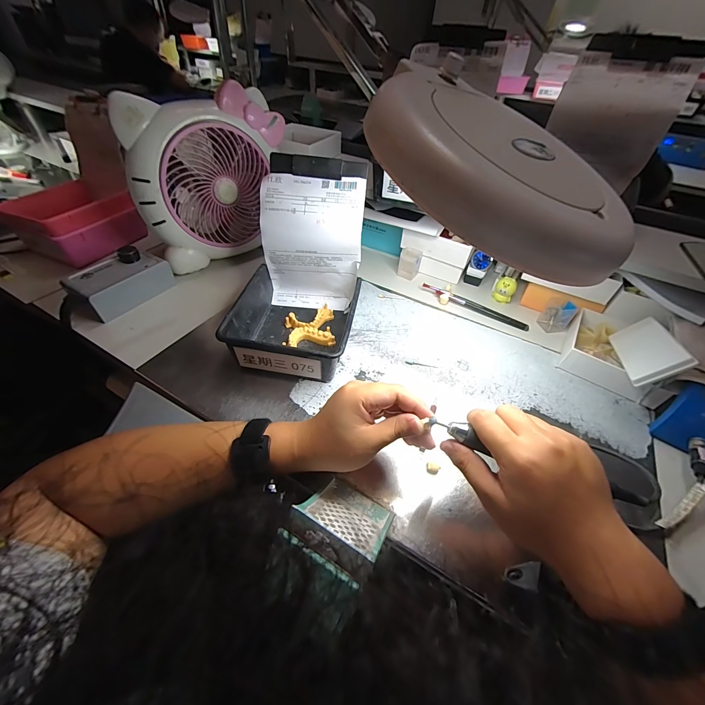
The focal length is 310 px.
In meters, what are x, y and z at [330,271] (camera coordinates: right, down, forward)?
(-0.036, -0.129, 0.495)

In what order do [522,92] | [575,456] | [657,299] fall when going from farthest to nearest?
[522,92] > [657,299] > [575,456]

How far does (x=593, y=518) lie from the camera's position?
218 mm

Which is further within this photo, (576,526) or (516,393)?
(516,393)

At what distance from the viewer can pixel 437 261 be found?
0.604 meters

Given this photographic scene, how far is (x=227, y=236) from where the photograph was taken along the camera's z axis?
0.608 m

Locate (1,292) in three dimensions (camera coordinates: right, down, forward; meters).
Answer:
(-0.557, -0.095, 0.494)

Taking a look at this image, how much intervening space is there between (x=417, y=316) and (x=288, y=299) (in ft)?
0.740

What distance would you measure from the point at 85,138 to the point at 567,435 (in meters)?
0.927

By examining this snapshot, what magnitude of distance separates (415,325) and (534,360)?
18.8cm

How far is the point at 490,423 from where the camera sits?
0.834 feet

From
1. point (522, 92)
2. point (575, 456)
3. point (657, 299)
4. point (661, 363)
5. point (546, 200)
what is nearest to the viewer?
point (546, 200)

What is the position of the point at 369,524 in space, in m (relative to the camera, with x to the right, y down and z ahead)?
(0.016, 0.163, 0.295)

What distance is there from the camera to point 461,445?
270 millimetres

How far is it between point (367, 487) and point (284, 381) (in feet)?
0.589

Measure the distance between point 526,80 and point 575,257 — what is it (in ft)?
6.999

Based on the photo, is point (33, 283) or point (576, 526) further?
point (33, 283)

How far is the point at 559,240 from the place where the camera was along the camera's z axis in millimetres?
189

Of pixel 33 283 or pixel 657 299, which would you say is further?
pixel 33 283

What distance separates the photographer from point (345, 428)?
27.7cm

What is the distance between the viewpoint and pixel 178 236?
53.9cm

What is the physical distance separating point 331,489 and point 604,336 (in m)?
0.488

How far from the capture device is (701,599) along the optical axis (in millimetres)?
286
